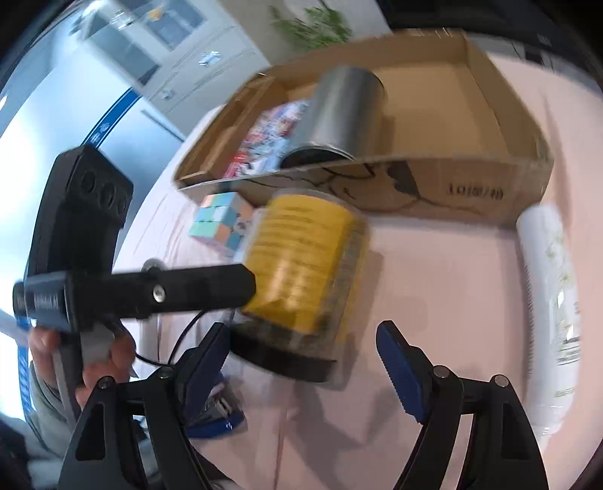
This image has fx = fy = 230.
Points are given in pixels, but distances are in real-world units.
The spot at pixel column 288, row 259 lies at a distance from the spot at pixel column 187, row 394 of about 84 mm.
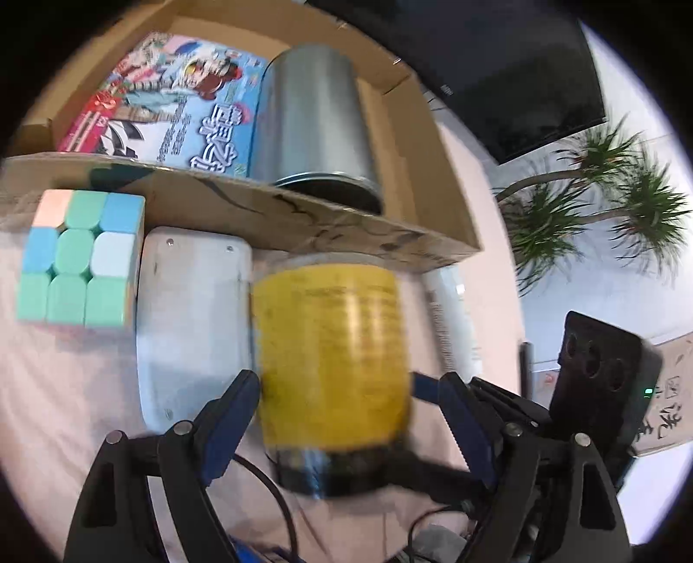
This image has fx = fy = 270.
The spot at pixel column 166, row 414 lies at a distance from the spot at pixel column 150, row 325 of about 41 mm.
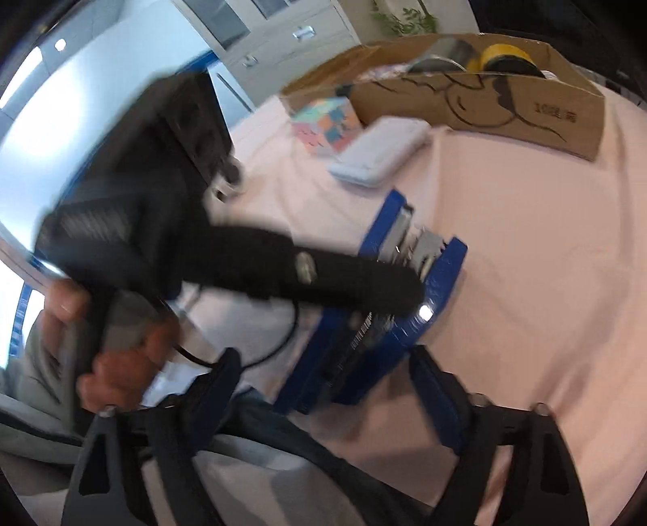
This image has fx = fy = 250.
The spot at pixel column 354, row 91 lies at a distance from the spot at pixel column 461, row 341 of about 288 mm.
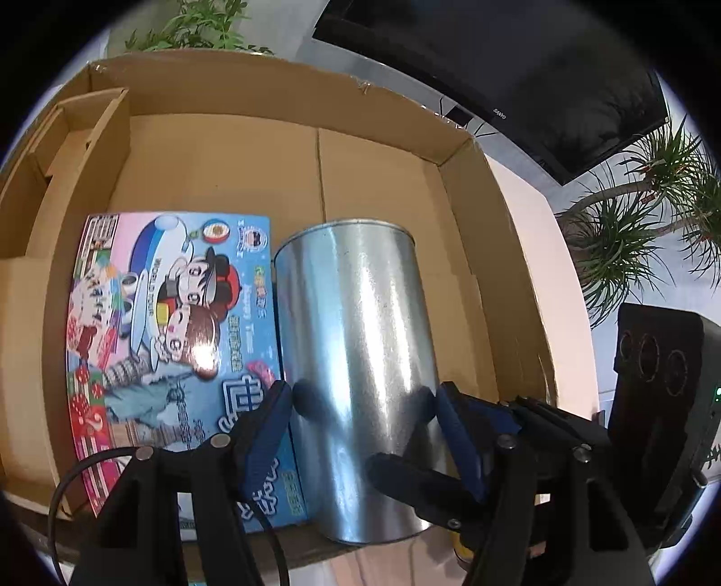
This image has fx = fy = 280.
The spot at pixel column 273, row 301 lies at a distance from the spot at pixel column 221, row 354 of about 39 mm.
